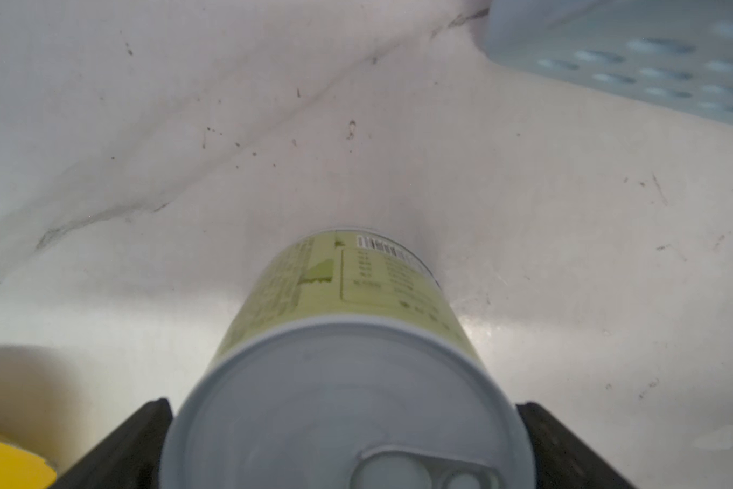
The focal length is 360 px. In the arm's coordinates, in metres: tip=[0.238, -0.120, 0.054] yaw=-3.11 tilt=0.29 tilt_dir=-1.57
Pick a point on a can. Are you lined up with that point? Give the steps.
Can: at (349, 434)
Going straight down, the gripper lands at: (345, 423)
Offset right in the image: about 0.000 m
Offset up in the image: about 0.015 m (measured in the arm's xy plane; from this camera angle, the point appears below the landing spot)
Image right, in the arm's axes = (cos(yaw), sin(yaw)) = (cos(-3.11), sin(-3.11)) = (-1.000, -0.032)
Image up, in the arm's axes = (-sin(yaw), cos(yaw)) = (0.032, -1.000)
Move = offset right * image right + offset up * image up = 0.000 * (-1.000, -0.032) + 0.015 * (0.032, -1.000) = (0.000, -0.015) m
Target = tip + move = (0.238, -0.120) + (0.000, -0.015) = (0.238, -0.135) m
Distance to move = sqrt(0.000^2 + (-0.015)^2) = 0.015 m
Lined up (within 0.02 m)? 0.015 < 0.02, so yes
